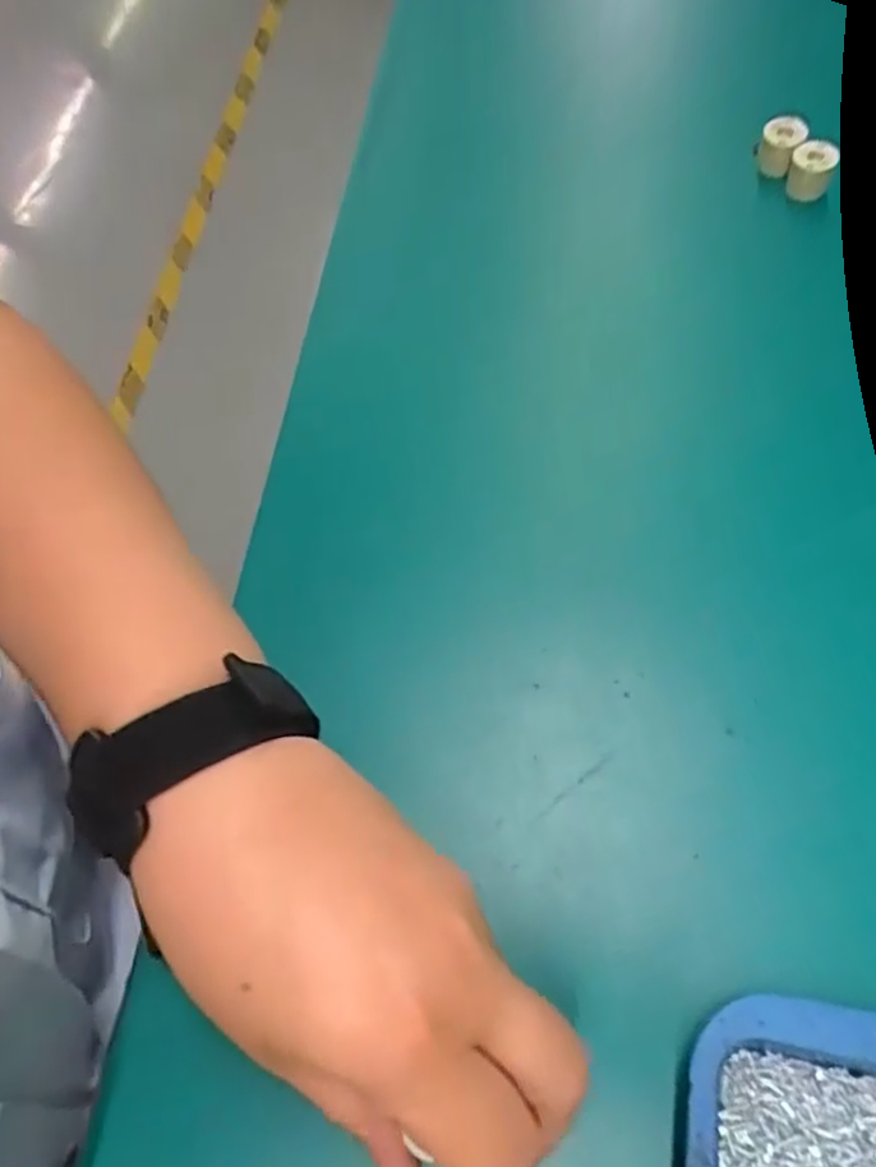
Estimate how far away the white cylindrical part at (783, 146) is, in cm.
38.4
